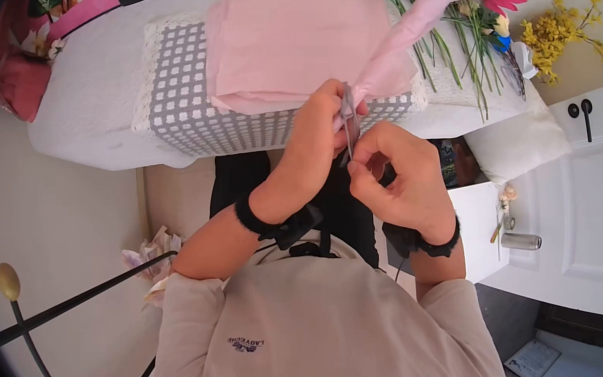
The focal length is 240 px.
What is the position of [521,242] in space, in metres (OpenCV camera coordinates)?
(0.881, 0.237, 0.633)

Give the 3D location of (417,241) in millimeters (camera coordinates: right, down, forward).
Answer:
(145, 69, 270)

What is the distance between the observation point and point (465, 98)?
0.355 metres

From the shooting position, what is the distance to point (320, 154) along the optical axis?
0.657 ft

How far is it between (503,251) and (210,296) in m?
1.150

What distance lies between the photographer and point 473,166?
902mm

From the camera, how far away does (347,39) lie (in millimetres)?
303

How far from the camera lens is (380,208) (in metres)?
0.206

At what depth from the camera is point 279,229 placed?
0.264m

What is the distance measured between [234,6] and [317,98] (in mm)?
240

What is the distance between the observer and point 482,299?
1.592 metres

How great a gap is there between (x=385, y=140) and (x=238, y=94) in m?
0.191

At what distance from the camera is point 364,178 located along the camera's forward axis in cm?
20.7

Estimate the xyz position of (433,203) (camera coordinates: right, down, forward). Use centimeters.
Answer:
(12.4, 1.6, 20.1)

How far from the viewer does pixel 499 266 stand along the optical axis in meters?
0.762

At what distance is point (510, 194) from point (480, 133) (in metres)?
0.344
